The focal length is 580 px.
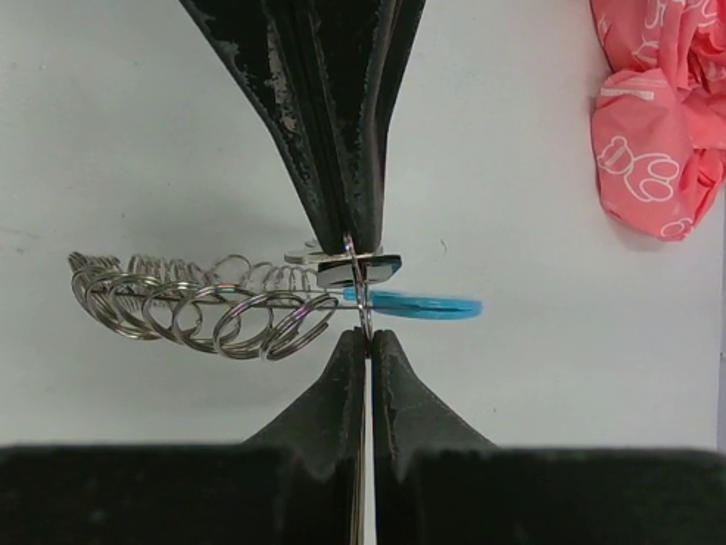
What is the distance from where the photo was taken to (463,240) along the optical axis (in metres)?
0.389

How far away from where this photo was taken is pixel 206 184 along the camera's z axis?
29.5 cm

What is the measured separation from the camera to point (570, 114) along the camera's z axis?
0.451 m

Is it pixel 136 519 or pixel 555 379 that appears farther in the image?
pixel 555 379

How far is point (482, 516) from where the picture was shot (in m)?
0.031

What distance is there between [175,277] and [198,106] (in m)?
0.087

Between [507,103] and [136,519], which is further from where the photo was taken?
[507,103]

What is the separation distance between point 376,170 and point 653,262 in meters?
0.482

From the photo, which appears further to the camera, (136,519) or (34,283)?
(34,283)

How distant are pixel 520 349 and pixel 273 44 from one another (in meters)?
0.368

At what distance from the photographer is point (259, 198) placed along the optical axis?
0.310 metres

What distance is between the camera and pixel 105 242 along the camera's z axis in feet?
0.881

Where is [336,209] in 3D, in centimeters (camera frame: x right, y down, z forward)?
(-0.5, -1.3, 12.0)

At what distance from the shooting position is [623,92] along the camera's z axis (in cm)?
42.6

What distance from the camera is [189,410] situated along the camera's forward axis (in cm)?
29.0

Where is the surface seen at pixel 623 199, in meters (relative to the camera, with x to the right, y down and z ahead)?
(0.210, -0.059, 0.456)

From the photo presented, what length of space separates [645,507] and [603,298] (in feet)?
1.582

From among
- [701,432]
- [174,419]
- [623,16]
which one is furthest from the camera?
[701,432]

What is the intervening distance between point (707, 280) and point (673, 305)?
6.8 centimetres

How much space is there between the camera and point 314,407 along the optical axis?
93 millimetres

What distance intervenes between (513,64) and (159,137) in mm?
262

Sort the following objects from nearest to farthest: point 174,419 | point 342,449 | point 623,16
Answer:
1. point 342,449
2. point 174,419
3. point 623,16

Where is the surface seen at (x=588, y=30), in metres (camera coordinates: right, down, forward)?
(0.184, -0.198, 0.463)
